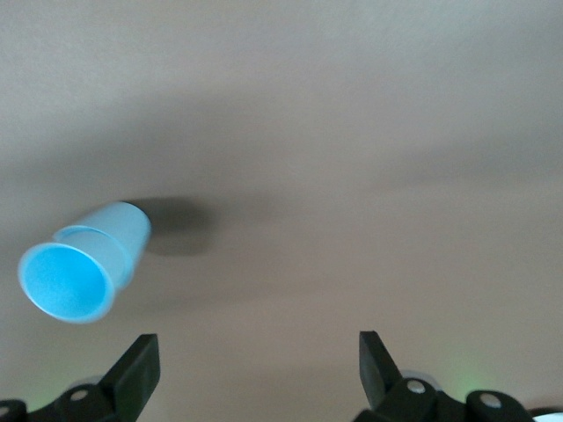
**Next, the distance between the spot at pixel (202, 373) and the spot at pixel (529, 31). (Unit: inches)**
22.5 inches or so.

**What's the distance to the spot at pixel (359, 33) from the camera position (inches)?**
12.2 inches, roughly.

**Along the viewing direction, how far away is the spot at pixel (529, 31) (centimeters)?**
30.7 centimeters from the camera.

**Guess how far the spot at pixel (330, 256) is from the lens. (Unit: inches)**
I'd estimate 16.4 inches.

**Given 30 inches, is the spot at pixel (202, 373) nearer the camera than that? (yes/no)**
yes

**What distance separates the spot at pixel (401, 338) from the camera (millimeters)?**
Around 474 millimeters.

